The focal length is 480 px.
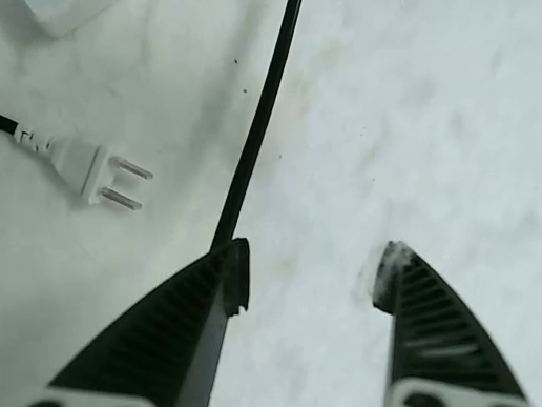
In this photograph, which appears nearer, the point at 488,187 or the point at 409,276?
the point at 409,276

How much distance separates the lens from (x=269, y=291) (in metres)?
0.188

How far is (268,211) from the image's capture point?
0.187m

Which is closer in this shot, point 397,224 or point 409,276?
point 409,276

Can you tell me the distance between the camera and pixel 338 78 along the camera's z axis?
0.610 ft

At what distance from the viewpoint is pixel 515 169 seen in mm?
190

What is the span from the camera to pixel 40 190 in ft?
0.602

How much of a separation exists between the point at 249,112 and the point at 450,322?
0.114 meters

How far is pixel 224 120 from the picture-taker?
18.5 centimetres

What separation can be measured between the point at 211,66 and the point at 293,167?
1.99 inches

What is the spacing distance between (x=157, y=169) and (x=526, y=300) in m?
0.154

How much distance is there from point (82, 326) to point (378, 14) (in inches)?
6.59

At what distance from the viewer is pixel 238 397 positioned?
18.9 cm

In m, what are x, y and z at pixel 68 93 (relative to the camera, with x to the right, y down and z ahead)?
(-0.078, -0.042, 0.182)

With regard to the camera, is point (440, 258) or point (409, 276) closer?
point (409, 276)

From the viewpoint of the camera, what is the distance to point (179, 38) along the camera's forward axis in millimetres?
183

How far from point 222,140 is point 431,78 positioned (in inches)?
3.37

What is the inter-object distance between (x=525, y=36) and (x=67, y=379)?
197 mm

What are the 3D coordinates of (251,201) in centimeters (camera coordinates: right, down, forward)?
(-0.8, -0.1, 18.7)

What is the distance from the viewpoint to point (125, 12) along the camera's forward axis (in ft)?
0.594

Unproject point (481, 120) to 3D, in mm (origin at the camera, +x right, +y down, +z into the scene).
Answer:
(83, -33, 189)
